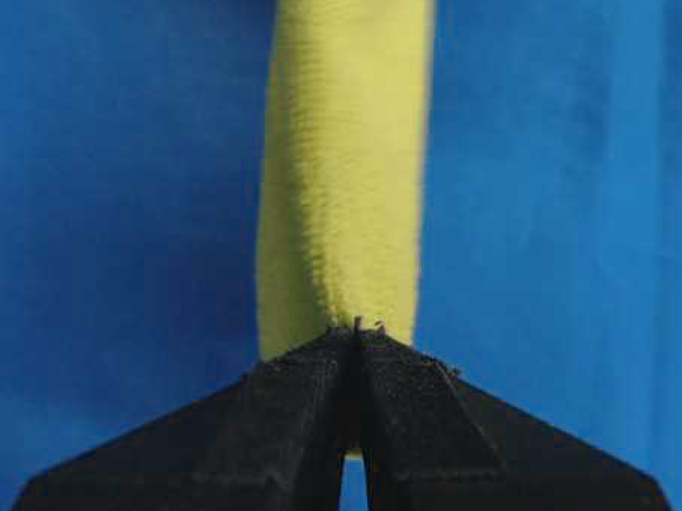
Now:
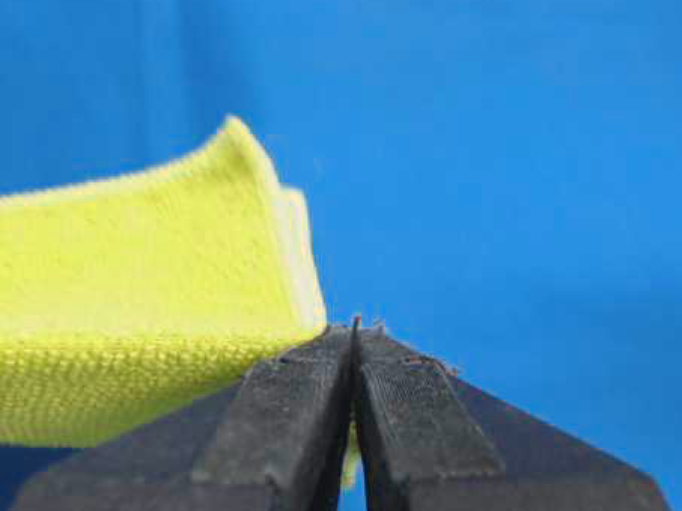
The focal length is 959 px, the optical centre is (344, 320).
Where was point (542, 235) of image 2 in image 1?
out of view
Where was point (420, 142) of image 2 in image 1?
out of view
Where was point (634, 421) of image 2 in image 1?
out of view
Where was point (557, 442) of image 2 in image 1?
on the gripper
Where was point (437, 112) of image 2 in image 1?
out of view
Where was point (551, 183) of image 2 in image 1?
out of view
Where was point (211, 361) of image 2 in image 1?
out of view
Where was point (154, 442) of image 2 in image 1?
on the gripper
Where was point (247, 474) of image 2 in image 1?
on the gripper
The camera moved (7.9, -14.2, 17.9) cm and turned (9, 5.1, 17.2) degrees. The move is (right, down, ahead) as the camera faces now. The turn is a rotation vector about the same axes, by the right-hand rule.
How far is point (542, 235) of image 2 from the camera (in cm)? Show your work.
Same point in image 1: out of view, so can't triangulate
Depth by eye ≈ 23.3 cm
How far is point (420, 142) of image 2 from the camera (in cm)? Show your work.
Same point in image 1: out of view, so can't triangulate
Depth by eye ≈ 24.1 cm
